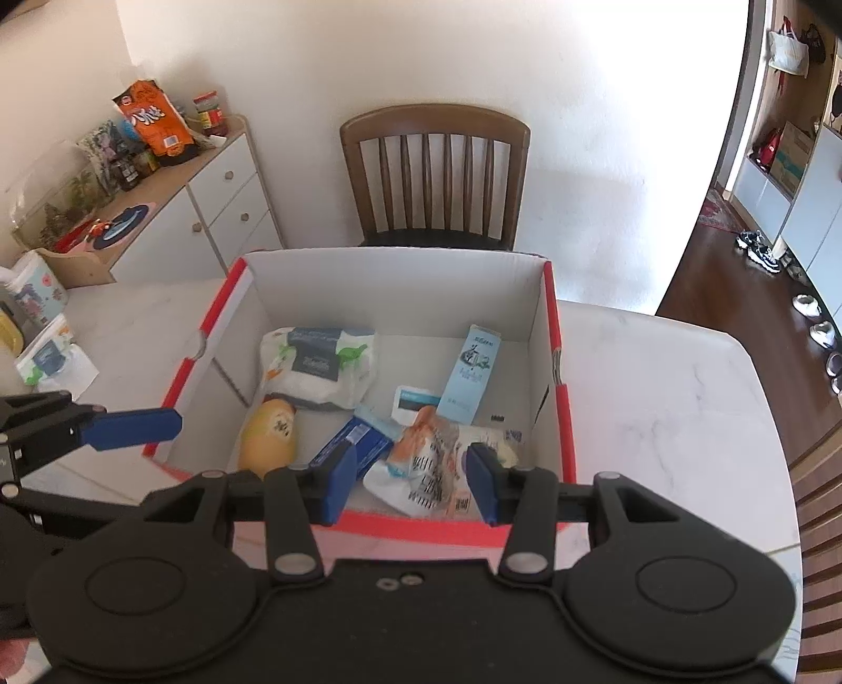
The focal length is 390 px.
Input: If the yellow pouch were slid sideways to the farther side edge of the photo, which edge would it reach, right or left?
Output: right
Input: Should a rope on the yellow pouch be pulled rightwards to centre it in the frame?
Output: yes
